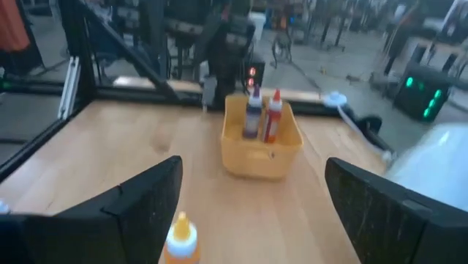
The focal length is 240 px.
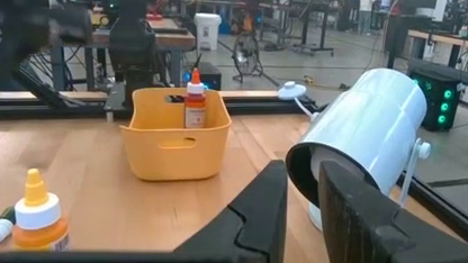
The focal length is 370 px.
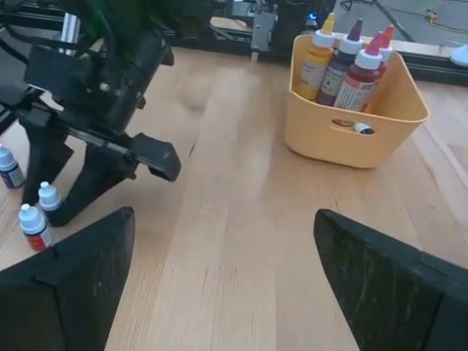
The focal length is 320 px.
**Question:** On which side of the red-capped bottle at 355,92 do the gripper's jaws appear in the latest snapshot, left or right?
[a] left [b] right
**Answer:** [a] left

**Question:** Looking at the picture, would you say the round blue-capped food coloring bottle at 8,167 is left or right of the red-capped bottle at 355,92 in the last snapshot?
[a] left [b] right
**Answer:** [a] left

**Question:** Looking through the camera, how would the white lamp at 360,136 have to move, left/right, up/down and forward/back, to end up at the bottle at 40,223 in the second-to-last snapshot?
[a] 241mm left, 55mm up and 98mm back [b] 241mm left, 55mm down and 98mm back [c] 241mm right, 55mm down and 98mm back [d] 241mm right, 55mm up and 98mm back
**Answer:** [b] 241mm left, 55mm down and 98mm back

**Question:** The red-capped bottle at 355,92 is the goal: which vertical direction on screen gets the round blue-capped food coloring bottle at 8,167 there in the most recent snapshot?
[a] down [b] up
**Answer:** [b] up

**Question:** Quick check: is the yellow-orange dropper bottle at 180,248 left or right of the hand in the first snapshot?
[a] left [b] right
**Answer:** [a] left

